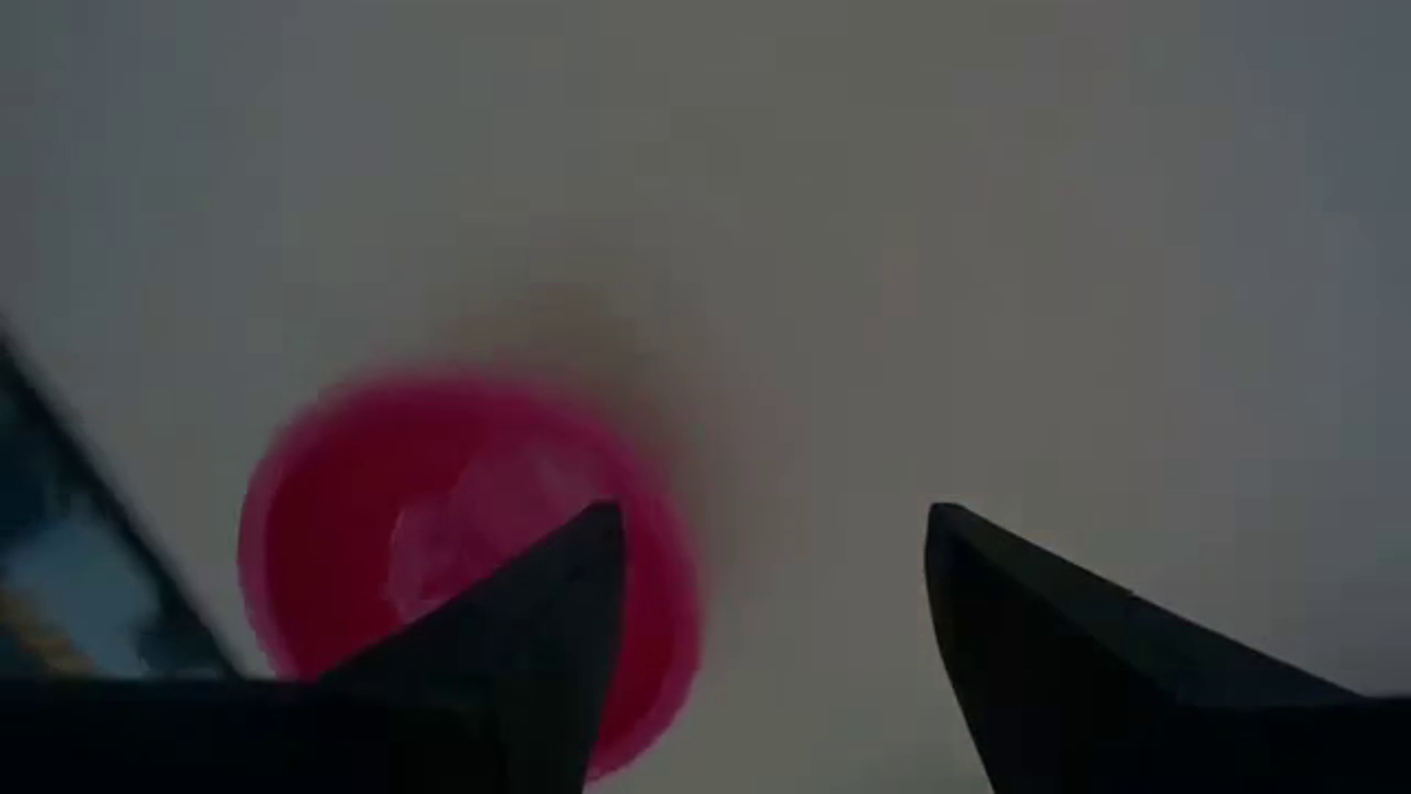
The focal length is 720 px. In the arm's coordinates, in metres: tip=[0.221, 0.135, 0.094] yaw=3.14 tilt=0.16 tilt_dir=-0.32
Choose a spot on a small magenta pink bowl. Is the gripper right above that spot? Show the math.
Small magenta pink bowl: pixel (442, 541)
Spot straight below the gripper: (801, 352)
Error right in the image ~ -0.115 m
Error up in the image ~ -0.066 m
Image right, in the arm's axes = (cos(yaw), sin(yaw)) = (cos(3.14), sin(3.14)) = (-1.000, 0.002)
Image up, in the arm's axes = (-sin(yaw), cos(yaw)) = (-0.002, -1.000)
Move = error right * image right + error up * image up = -0.115 * (-1.000, 0.002) + (-0.066) * (-0.002, -1.000) = (0.115, 0.066) m
Target = tip + move = (0.221, 0.135) + (0.115, 0.066) = (0.336, 0.201) m
Length of the move = sqrt(0.115**2 + 0.066**2) = 0.133 m
Lined up (within 0.02 m)? 0.133 >= 0.02, so no
